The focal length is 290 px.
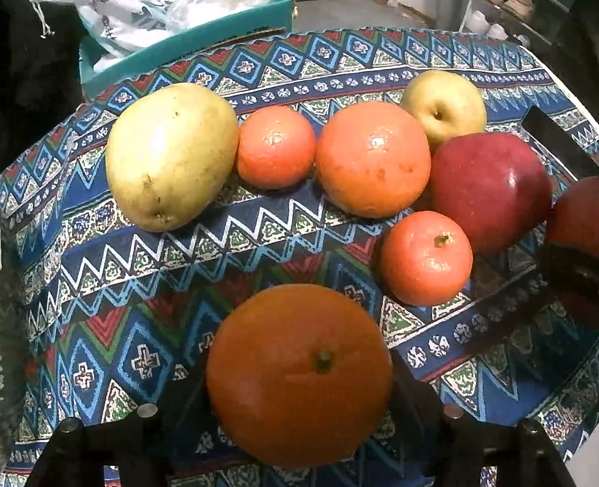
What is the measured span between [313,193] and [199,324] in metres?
0.096

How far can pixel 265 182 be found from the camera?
0.479ft

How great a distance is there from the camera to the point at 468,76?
0.237 meters

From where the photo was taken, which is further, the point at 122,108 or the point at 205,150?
the point at 122,108

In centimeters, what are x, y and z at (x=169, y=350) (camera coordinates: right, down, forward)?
(-5.9, 4.7, 11.4)

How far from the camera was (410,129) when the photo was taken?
129mm

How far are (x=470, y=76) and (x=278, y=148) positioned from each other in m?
0.261

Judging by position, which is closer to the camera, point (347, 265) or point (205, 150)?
point (205, 150)

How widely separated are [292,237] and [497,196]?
0.349ft

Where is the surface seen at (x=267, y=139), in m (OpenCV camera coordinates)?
(-0.016, -0.051, 0.135)

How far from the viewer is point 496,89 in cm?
23.8

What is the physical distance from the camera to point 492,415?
104 mm

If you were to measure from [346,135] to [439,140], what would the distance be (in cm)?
6.9

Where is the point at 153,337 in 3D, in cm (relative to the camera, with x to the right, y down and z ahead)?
(-6.7, 4.1, 11.6)

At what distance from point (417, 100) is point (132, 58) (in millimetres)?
374

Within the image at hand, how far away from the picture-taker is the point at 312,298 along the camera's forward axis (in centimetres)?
8.9

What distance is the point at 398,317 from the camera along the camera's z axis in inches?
5.43

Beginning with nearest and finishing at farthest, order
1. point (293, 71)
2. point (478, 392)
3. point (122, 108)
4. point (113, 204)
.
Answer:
point (478, 392)
point (113, 204)
point (122, 108)
point (293, 71)

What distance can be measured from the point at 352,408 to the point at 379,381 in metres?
0.013

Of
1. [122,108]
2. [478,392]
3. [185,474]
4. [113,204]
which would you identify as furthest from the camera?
[122,108]

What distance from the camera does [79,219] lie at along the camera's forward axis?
137mm

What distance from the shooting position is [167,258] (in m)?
0.137

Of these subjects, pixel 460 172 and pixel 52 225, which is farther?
pixel 52 225
